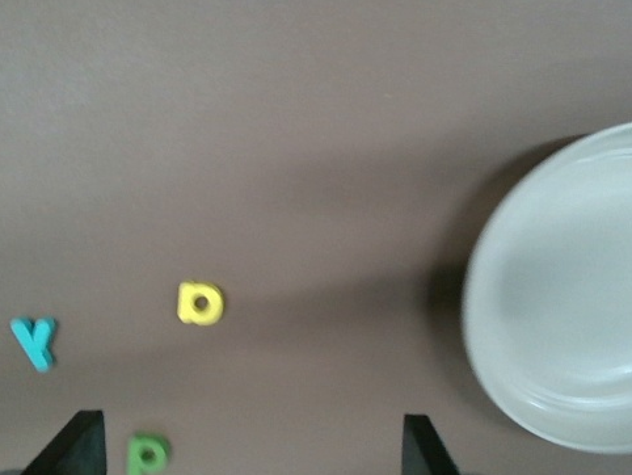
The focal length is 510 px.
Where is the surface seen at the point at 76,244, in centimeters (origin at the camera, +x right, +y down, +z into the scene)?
(-14.2, 0.4, 29.3)

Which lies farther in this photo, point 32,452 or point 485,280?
point 32,452

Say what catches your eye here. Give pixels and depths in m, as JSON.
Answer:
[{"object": "beige plate", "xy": [605, 305], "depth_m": 0.313}]

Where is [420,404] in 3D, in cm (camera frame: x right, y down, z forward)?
(6.7, 10.8, 32.9)

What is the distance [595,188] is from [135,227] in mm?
265

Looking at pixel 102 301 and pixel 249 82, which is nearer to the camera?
pixel 249 82

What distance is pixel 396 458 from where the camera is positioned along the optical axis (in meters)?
0.339

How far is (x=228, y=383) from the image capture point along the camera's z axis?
1.049ft

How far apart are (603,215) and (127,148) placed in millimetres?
275

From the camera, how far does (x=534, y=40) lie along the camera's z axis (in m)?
0.279

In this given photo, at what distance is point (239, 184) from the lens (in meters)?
0.290

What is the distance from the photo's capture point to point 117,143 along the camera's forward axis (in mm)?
281

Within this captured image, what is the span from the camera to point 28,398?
0.315 metres

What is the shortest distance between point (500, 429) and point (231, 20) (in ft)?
0.989

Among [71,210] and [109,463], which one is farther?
[109,463]

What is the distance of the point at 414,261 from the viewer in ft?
1.002

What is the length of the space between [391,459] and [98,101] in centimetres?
28.8

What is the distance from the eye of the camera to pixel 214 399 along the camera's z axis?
32.2 cm
